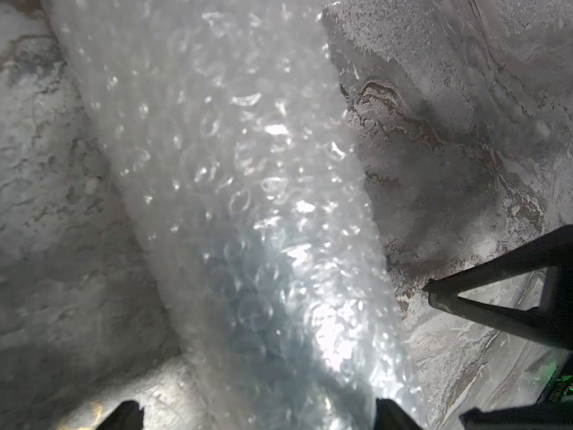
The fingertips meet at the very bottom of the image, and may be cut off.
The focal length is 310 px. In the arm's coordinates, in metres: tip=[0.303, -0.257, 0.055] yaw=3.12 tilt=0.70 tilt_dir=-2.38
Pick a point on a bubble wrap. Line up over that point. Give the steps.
Bubble wrap: pixel (209, 83)
Going straight down, the gripper lands at: (211, 377)
Gap right in the picture ≈ -0.020 m
Gap up in the picture ≈ 0.092 m
Picture right, in the arm's axes = (cos(yaw), sin(yaw)) = (cos(3.12), sin(3.12)) = (-1.000, 0.022)
Picture up, in the arm's axes = (-sin(yaw), cos(yaw)) = (-0.022, -1.000)
Move = gap right × picture right + gap up × picture up = -0.020 × (-1.000, 0.022) + 0.092 × (-0.022, -1.000) = (0.018, -0.092) m
Goal = tip + move = (0.303, -0.257) + (0.018, -0.092) = (0.321, -0.349) m
Distance to move = √(0.018² + (-0.092)²) = 0.094 m
Lined up before the move (within 0.02 m)? 0.094 ≥ 0.02, so no
